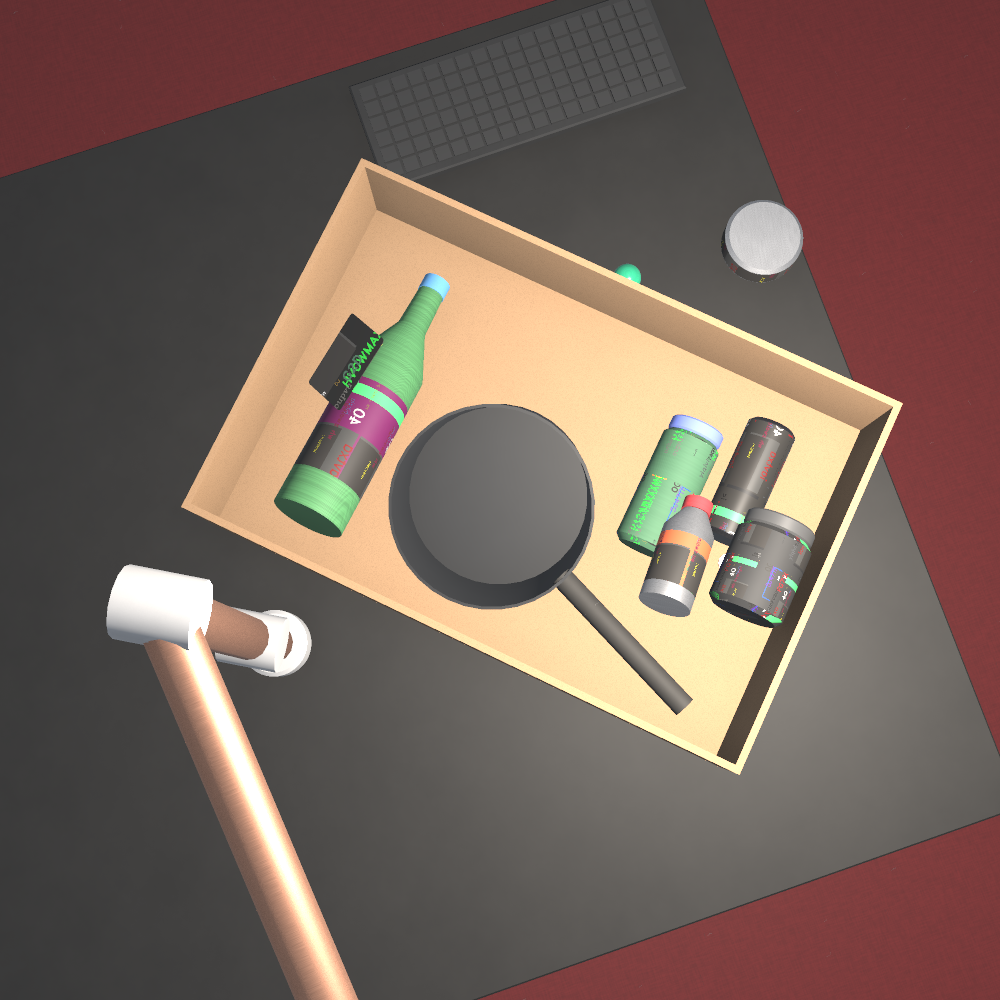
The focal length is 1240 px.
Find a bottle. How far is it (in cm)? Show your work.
Location: (679, 559)
Edges: (662, 612), (700, 496)
Size in the image = √((700 − 662)² + (612 − 496)²) = 122 px
Real size ≈ 12.4 cm
Depth = focal length × real size ÷ size in the image = 1240 × 12.4 ÷ 122 = 126.0 cm
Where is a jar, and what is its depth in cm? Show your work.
Location: (763, 567)
Edges: (740, 618), (785, 515)
Size in the image = √((785 − 740)² + (618 − 515)²) = 112 px
Real size ≈ 11.2 cm
Depth = focal length × real size ÷ size in the image = 1240 × 11.2 ÷ 112 = 124.0 cm
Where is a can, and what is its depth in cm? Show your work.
Location: (761, 241)
Edges: (743, 278), (780, 204)
Size in the image = √((780 − 743)² + (278 − 204)²) = 83 px
Real size ≈ 9.0 cm
Depth = focal length × real size ÷ size in the image = 1240 × 9.0 ÷ 83 = 134.5 cm
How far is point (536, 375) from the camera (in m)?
1.357
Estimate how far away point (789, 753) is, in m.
1.299
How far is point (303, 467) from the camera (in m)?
1.230
